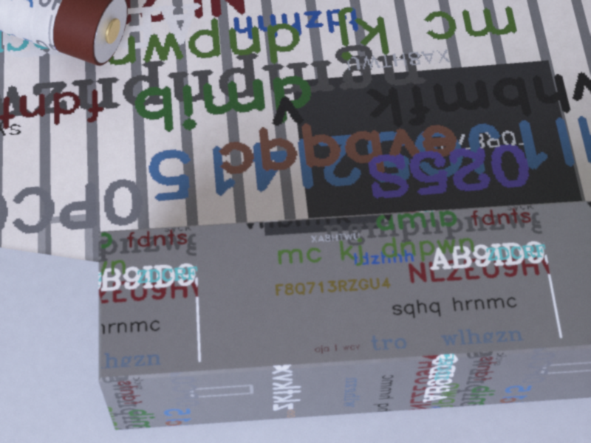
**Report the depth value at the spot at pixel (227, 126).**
0.443 meters

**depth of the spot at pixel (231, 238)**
0.376 meters

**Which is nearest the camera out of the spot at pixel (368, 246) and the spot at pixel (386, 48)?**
The spot at pixel (368, 246)

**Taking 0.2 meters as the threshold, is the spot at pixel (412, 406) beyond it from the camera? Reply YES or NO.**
YES

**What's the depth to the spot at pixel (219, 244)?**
0.375 meters

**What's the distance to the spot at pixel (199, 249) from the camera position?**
0.374 meters

